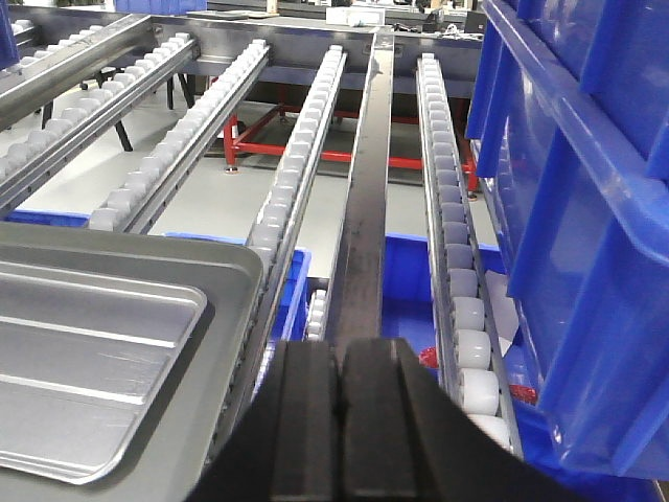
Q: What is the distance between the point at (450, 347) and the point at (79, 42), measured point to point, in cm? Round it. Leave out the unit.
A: 79
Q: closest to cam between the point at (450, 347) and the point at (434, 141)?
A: point at (450, 347)
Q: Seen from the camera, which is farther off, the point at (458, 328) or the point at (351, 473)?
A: point at (458, 328)
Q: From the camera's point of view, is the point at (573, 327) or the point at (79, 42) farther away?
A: point at (79, 42)
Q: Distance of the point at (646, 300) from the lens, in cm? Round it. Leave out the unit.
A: 22
